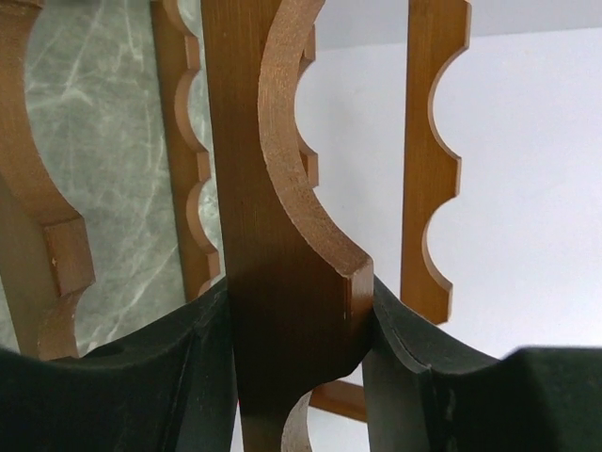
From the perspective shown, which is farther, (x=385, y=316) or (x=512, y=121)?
(x=512, y=121)

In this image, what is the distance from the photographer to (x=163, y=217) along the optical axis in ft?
1.288

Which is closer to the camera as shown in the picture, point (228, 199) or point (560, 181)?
point (228, 199)

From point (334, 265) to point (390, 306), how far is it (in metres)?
0.019

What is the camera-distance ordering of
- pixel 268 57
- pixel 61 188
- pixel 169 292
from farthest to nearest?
pixel 169 292, pixel 61 188, pixel 268 57

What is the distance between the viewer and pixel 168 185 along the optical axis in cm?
39.5

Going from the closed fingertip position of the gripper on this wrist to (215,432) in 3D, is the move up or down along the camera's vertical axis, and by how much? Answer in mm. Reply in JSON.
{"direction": "down", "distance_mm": 27}

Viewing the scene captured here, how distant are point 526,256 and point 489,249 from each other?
0.038m

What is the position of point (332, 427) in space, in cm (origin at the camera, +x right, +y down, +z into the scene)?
(3.9, 24.4, 49.3)

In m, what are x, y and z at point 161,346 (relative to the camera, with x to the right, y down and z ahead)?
(-0.026, 0.023, 0.078)

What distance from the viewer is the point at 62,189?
30.3 cm

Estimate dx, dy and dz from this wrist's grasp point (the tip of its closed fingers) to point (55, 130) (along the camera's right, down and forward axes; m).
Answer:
(-0.175, -0.086, 0.145)

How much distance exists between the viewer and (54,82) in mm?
290

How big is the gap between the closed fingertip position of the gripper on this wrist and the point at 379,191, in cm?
38.2

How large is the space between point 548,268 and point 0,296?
48.0cm

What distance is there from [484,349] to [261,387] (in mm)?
394

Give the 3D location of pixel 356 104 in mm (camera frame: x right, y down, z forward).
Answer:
(76, -164, 544)

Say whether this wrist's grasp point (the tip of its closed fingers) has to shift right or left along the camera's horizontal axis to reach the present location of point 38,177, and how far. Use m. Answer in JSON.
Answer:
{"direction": "left", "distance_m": 0.097}

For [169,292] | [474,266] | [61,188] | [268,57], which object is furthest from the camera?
[474,266]

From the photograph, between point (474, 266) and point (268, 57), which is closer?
point (268, 57)

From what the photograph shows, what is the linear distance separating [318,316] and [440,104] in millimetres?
460

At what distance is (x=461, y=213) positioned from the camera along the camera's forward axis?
464 mm

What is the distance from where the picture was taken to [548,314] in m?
0.411

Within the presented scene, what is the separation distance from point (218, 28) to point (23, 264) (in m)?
0.118

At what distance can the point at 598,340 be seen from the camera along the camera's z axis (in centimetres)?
38.9

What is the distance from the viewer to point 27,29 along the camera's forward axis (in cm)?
14.0

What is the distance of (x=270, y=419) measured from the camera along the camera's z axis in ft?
0.381
